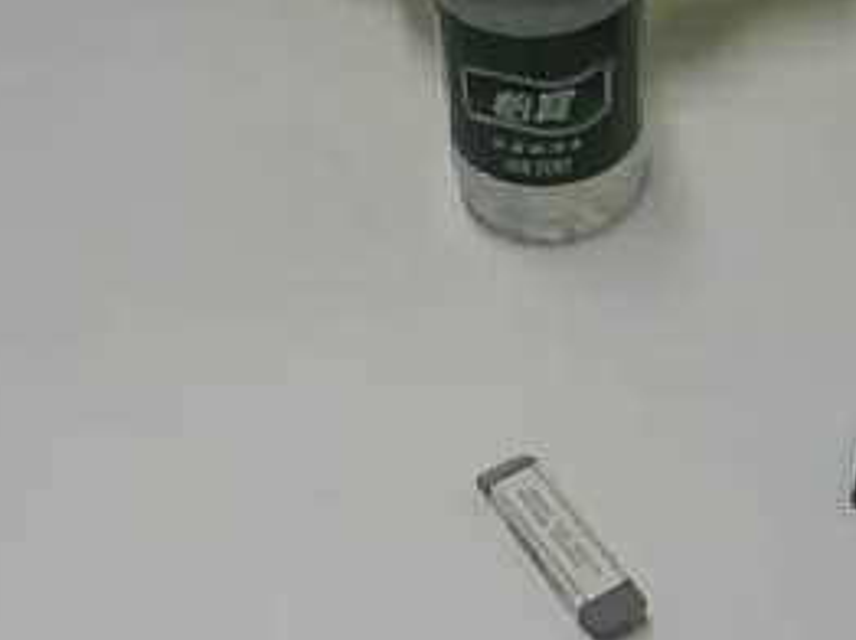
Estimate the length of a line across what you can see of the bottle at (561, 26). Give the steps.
True span ≈ 5.3 cm
Endpoints: (442, 26), (638, 26)
Span in pixels = 638 − 442 = 196 px
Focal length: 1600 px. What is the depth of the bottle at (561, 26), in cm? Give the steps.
Depth = focal length × true span ÷ span in pixels = 1600 × 5.3 ÷ 196 = 43.3 cm
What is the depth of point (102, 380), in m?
0.464
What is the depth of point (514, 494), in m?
0.417
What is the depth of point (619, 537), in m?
0.420
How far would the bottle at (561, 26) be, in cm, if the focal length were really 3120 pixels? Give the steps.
Depth = focal length × true span ÷ span in pixels = 3120 × 5.3 ÷ 196 = 84.4 cm
